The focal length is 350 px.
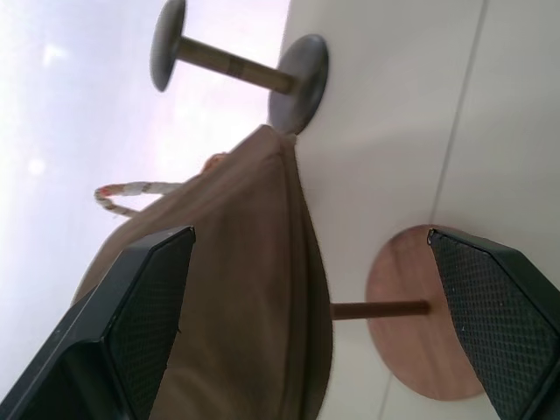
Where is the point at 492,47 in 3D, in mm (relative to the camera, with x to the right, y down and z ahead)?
(168, -130, 268)

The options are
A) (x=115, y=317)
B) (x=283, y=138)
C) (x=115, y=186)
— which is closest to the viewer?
(x=115, y=317)

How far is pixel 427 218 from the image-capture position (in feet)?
0.98

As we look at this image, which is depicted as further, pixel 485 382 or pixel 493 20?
pixel 493 20

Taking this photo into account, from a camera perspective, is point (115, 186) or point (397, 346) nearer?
point (397, 346)

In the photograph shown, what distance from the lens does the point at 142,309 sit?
2.67 inches

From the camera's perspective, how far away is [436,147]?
30.1 cm

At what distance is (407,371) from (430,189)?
153mm

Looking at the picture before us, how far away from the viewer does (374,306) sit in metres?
0.27

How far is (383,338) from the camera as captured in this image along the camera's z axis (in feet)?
1.00

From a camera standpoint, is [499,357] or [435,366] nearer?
[499,357]

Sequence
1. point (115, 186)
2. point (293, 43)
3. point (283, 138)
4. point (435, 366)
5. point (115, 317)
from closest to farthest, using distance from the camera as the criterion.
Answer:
point (115, 317) → point (283, 138) → point (435, 366) → point (115, 186) → point (293, 43)

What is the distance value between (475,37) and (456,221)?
6.07 inches

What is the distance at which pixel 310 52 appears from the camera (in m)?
0.51

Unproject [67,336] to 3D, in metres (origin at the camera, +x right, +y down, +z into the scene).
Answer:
(-0.035, 0.021, 0.057)

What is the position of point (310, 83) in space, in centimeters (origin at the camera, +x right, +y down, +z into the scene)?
(4.5, -18.3, 49.0)

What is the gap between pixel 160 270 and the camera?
0.254 ft

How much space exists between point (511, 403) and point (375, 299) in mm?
259

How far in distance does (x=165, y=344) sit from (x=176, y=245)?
2.4cm

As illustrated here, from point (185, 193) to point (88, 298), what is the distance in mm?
96

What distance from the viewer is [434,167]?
0.30m

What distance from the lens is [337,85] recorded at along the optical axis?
0.45m
